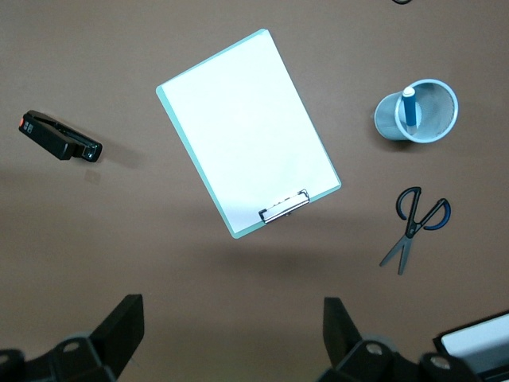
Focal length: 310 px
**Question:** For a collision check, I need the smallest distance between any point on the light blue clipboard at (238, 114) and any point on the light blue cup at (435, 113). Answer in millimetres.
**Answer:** 90 millimeters

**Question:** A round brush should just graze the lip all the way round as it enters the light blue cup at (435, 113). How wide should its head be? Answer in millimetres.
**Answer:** 81 millimeters

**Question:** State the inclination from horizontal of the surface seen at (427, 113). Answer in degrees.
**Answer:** 88°

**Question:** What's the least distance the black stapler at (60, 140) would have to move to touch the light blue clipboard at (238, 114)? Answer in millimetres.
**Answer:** 133 millimeters

